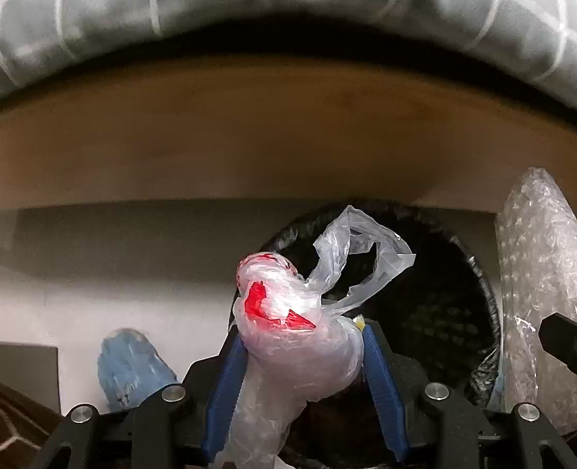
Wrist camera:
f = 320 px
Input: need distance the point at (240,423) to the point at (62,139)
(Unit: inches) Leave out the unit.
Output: 9.2
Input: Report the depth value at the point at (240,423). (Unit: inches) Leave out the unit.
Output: 4.3
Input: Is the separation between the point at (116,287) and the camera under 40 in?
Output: yes
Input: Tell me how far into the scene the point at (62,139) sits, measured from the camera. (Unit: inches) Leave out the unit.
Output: 7.7
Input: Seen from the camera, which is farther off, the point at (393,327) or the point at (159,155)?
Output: point at (393,327)
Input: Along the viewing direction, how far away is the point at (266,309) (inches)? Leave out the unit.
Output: 4.0
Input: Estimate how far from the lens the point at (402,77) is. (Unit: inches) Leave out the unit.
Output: 6.4
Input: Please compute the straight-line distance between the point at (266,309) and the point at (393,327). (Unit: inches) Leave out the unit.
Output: 16.4
